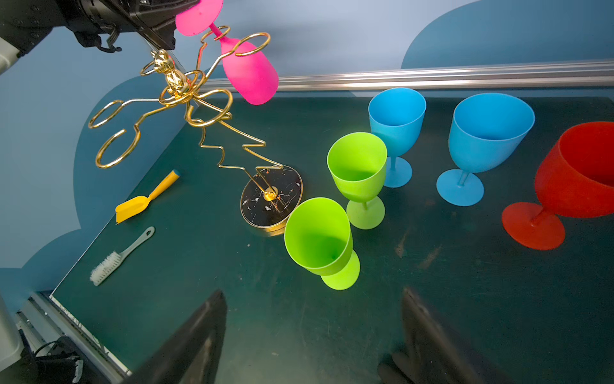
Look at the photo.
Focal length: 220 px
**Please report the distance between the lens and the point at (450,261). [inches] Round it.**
about 14 inches

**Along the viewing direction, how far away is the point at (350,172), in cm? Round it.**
about 36 centimeters

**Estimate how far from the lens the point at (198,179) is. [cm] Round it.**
about 63 centimeters

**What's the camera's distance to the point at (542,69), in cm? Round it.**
about 40 centimeters

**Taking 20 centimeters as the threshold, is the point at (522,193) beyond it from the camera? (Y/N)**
Y

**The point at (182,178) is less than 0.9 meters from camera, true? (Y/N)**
Y

